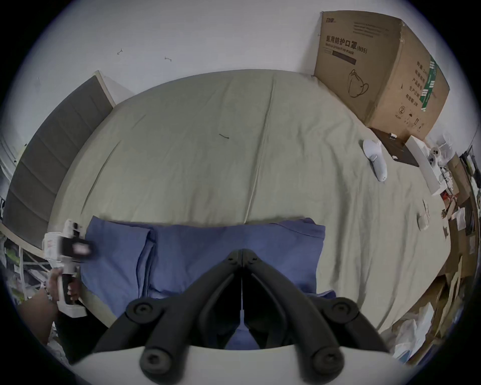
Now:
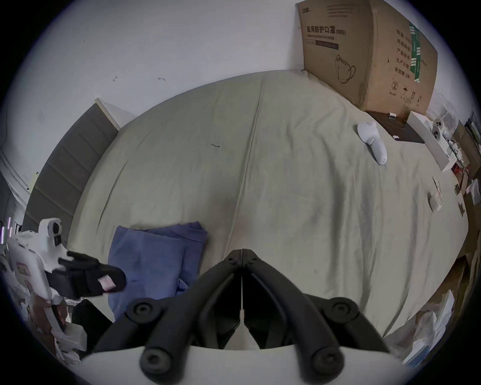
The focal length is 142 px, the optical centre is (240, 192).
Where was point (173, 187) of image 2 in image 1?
[174, 175]
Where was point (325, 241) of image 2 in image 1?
[330, 246]
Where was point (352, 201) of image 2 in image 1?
[355, 211]
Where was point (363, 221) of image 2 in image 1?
[363, 231]
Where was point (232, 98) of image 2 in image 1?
[241, 91]
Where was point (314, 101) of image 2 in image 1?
[323, 109]
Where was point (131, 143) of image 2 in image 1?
[127, 121]
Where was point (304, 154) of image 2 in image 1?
[315, 160]
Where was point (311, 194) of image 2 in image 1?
[320, 200]
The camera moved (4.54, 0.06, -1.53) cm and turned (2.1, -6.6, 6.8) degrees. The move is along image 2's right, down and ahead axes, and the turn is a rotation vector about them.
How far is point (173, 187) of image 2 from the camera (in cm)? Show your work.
Match in image 1: (174, 175)
Lens distortion: too large to triangulate
Depth ≈ 29.8 cm
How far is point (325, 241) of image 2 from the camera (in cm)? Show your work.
Match in image 1: (330, 246)
Lens distortion: too large to triangulate
Depth ≈ 17.8 cm
